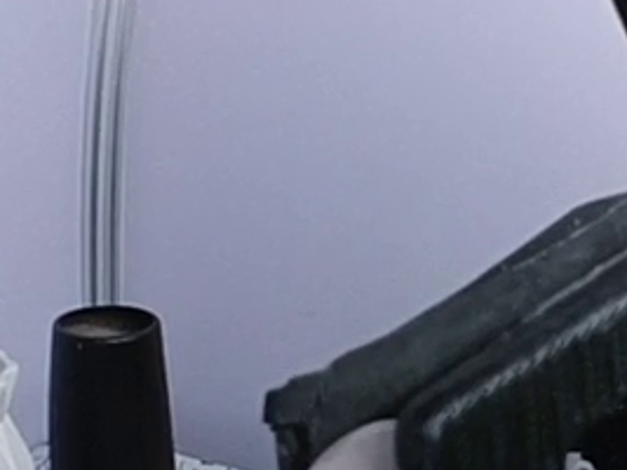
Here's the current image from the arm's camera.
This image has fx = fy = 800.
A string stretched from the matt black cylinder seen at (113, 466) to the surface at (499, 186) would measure 0.39 metres.
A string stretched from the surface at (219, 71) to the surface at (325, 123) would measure 0.12 metres.
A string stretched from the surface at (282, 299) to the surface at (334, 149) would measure 0.15 metres.
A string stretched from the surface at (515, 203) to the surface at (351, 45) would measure 0.20 metres.
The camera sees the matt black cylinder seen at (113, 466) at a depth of 0.48 metres.
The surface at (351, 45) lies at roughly 0.71 metres from the camera.
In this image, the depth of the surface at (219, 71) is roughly 0.77 metres.
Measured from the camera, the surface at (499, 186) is 0.67 metres away.
